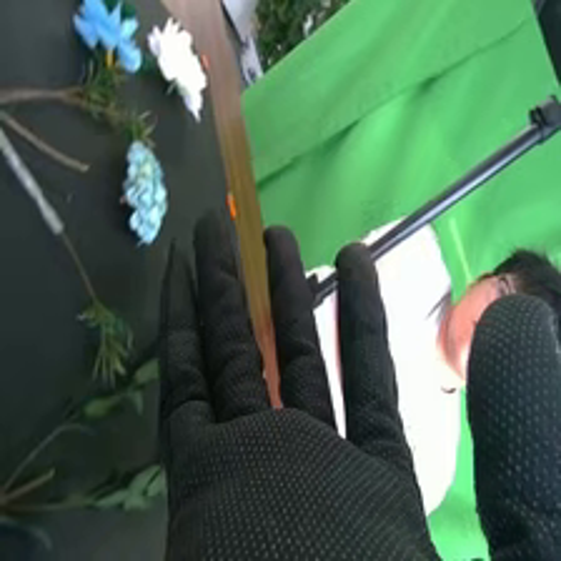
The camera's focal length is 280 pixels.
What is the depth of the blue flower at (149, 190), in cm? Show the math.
Physical span ~ 2.7 cm
Edge pixels: (127, 195), (164, 188)
Span in pixels = sqrt((164 - 127)**2 + (195 - 188)**2) = 38 px
Distance from the camera = focal length * physical span / span in pixels = 280 * 2.7 / 38 = 19.9 cm
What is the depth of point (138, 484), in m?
0.175
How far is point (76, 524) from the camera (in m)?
0.146
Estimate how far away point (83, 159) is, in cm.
20.0
